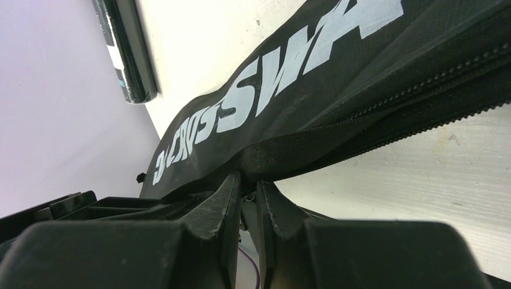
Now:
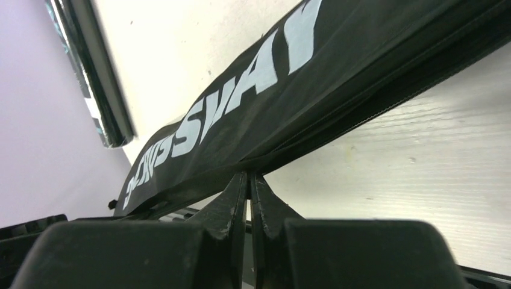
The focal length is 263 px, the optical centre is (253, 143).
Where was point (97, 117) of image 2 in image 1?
[120, 68]
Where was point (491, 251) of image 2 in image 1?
out of view
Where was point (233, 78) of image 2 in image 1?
[304, 28]
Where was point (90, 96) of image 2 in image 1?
[113, 44]
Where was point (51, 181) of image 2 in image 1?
[72, 132]
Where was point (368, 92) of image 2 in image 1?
moved
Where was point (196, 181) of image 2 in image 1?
[247, 164]
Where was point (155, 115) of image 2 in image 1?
[184, 71]
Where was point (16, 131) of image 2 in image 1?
[37, 77]
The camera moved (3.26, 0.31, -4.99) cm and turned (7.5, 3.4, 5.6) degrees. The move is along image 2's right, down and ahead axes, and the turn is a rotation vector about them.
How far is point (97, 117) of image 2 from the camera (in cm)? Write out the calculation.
In image 1: (120, 68)
Lens distortion: small
Corrected for the turn = (120, 68) rotated by (-7.5, -3.4, -5.6) degrees = (98, 116)
Parallax in x = 98 - 97 = 1 px, too small to triangulate
Depth by eye: about 53.4 cm
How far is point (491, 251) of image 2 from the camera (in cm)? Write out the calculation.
In image 1: out of view, so can't triangulate
Depth by eye: about 18.1 cm
